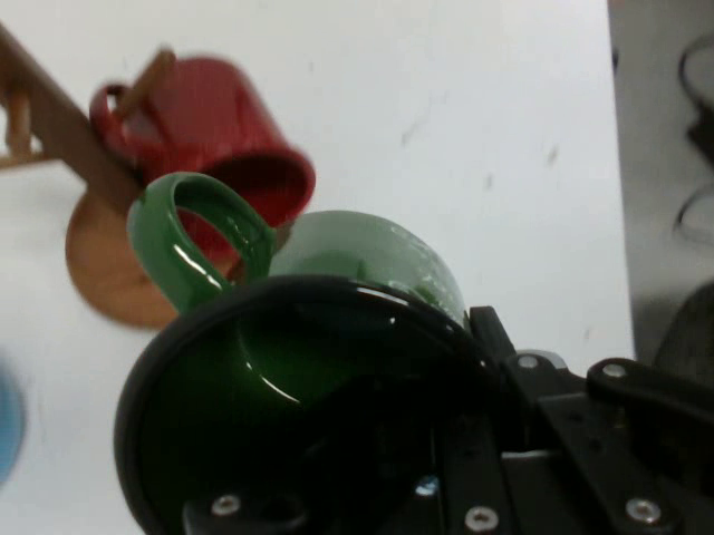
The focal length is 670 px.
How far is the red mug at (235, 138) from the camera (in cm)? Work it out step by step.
Physical size ≈ 11.6 cm
Edge pixels: (97, 92), (311, 164)
Apparent size = √((311 − 97)² + (164 − 92)²) = 226 px
Distance from the camera = focal length × physical size ÷ apparent size = 670 × 11.6 ÷ 226 = 34.4 cm
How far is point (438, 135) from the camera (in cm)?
48.2
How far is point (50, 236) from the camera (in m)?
0.491
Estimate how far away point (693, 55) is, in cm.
141.0
